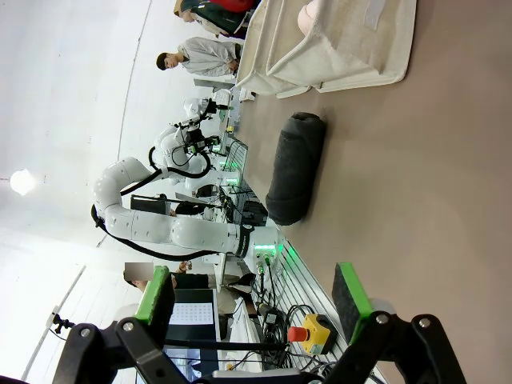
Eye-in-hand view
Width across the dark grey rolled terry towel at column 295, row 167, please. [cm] 8.1 centimetres
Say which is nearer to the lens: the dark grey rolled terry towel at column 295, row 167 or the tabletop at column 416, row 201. the tabletop
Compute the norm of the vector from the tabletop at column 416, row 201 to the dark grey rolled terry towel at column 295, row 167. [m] 0.257 metres
